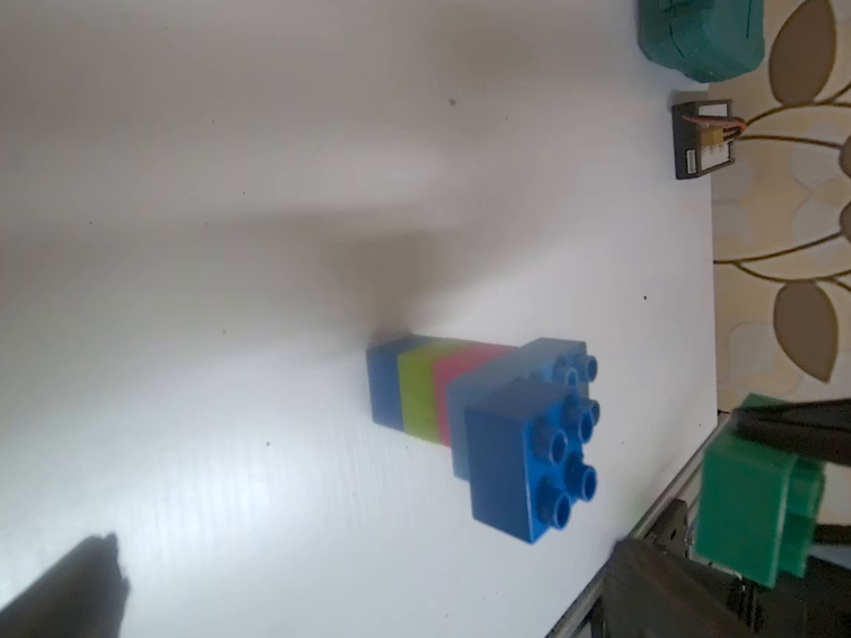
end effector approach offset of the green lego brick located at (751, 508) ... 3.7 cm
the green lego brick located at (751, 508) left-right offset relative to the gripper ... right: 11.1 cm
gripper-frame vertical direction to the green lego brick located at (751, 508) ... down
